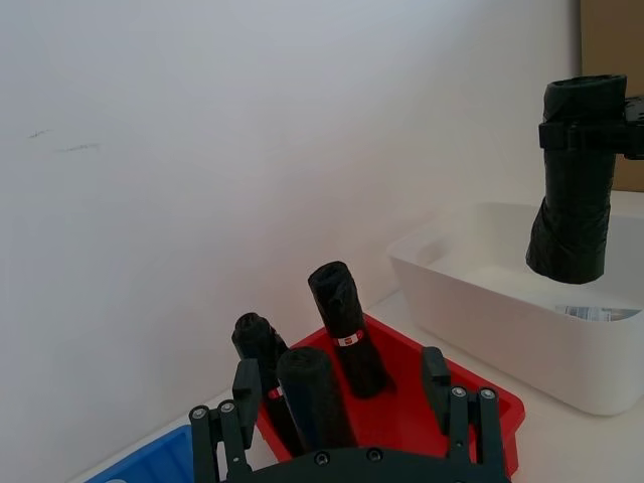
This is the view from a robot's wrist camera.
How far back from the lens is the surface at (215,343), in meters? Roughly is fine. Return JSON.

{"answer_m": 0.52}

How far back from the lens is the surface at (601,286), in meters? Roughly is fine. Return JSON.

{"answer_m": 0.48}

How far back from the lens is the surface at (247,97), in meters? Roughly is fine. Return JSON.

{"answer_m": 0.48}

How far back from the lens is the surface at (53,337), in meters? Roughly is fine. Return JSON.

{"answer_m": 0.43}

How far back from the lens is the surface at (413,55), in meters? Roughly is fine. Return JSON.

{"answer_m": 0.59}

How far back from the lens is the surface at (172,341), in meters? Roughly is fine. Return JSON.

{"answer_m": 0.49}

